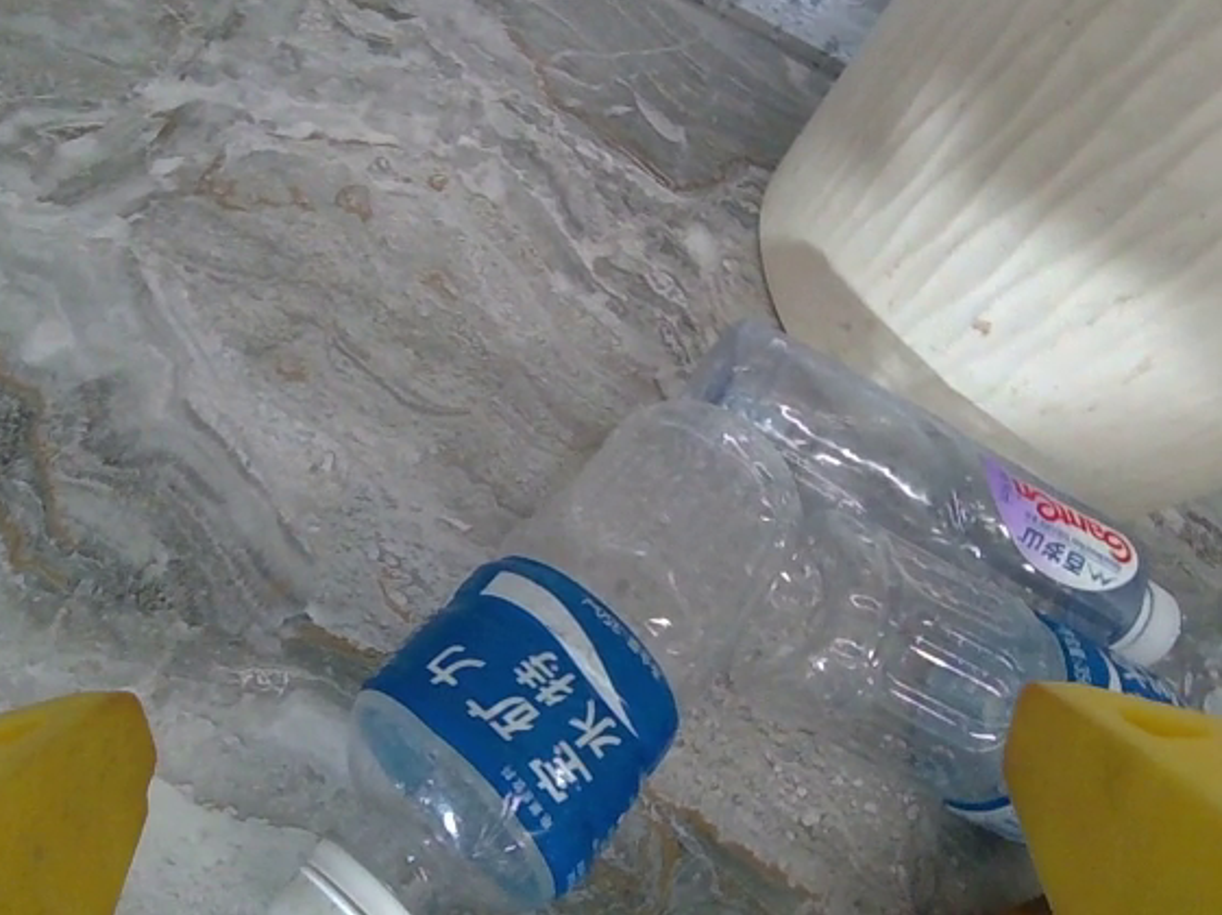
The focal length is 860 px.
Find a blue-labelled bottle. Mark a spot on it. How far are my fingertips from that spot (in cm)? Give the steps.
Where the fingertips would meet: pixel (573, 736), depth ≈ 9.3 cm
Blue-labelled bottle: pixel (515, 728), depth ≈ 16.9 cm
Ahead = object depth - fingertip depth = 16.9 - 9.3 = 7.6 cm
Right of the fingertips ≈ -1.1 cm
Down from the fingertips ≈ 2.7 cm
Distance = sqrt(ahead^2 + right^2 + down^2) = sqrt(7.6^2 + (-1.1)^2 + 2.7^2) = 8.1 cm
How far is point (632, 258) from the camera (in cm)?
33.5
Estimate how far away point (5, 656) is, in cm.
19.6
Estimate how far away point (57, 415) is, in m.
0.227
